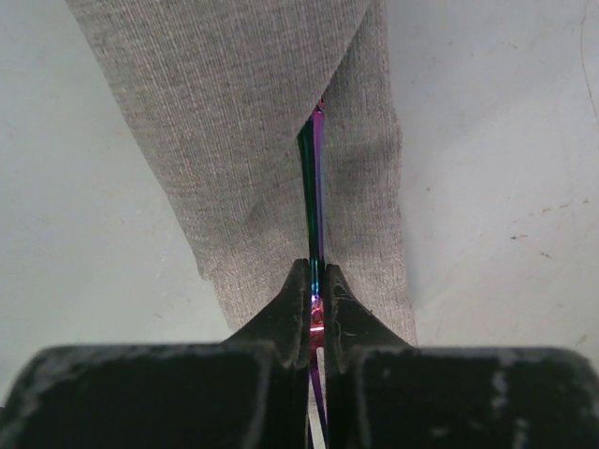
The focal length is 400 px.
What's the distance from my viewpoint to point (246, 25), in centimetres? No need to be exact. 10 centimetres
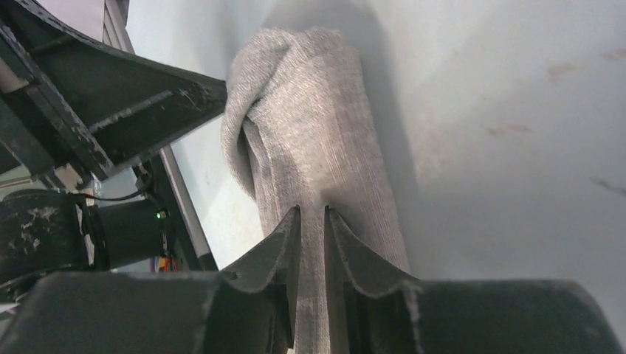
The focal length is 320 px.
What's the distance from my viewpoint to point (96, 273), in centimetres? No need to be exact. 3 centimetres
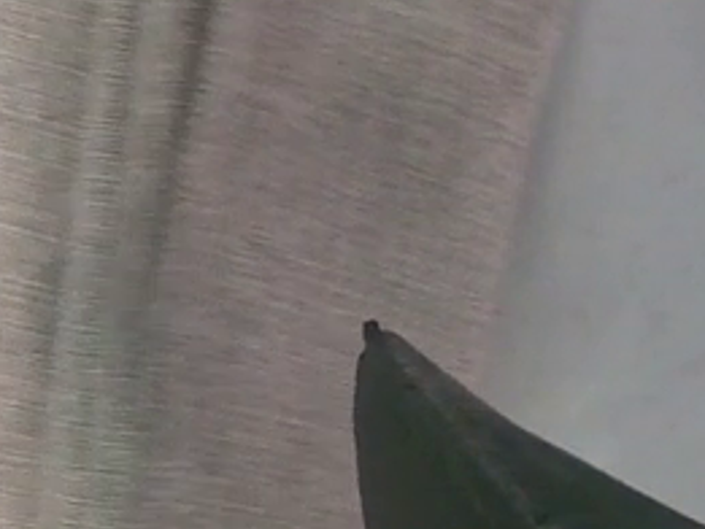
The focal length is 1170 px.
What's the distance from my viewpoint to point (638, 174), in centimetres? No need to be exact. 21 centimetres
